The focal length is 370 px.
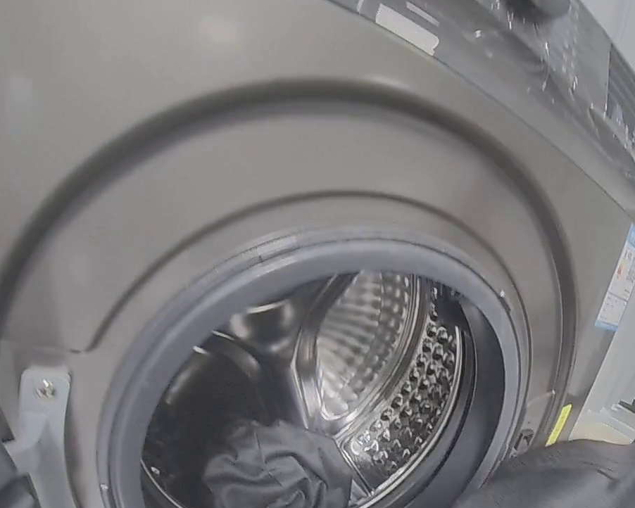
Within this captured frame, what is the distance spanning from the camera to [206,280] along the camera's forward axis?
17.5 cm

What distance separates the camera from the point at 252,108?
168 millimetres

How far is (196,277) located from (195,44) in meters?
0.10

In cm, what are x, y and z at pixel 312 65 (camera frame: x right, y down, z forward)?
(-0.6, -8.4, 16.5)

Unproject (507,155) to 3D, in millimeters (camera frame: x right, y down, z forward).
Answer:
(113, -67, 210)

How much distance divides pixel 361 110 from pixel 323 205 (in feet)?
0.17

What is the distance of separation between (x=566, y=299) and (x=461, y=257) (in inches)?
5.29

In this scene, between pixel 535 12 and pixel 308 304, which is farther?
pixel 308 304

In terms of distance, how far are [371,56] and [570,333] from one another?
0.946 ft

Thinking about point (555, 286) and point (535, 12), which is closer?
point (535, 12)

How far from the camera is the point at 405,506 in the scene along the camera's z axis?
32.0 centimetres

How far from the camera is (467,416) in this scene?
12.51 inches

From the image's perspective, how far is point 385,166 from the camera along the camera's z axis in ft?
0.65

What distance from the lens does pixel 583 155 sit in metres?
0.23

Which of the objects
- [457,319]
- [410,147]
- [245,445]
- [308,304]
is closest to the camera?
[410,147]

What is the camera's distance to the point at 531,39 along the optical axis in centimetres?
18.5

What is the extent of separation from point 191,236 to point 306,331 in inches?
14.01

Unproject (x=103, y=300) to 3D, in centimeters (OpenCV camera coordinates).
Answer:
(-9.8, 1.7, 16.5)

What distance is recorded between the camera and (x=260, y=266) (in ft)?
0.59

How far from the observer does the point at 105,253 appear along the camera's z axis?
162 millimetres

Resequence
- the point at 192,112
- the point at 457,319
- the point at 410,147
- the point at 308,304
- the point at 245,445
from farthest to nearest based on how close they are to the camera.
the point at 308,304 > the point at 245,445 > the point at 457,319 > the point at 410,147 > the point at 192,112

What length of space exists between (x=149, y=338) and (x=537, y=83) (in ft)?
0.85

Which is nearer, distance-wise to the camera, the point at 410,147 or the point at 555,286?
the point at 410,147
